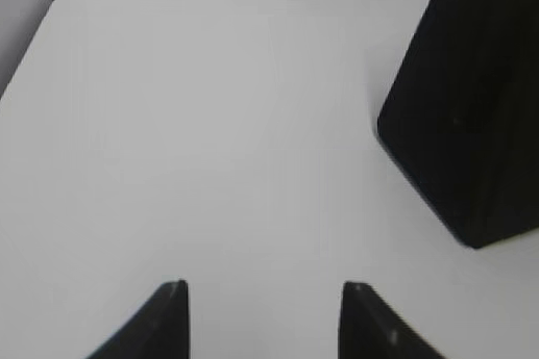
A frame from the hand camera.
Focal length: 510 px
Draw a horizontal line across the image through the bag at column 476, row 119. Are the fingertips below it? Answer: Yes.
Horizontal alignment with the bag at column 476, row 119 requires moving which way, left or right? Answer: Hmm, right.
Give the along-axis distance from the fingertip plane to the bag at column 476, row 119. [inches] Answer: Estimated 9.1 inches.
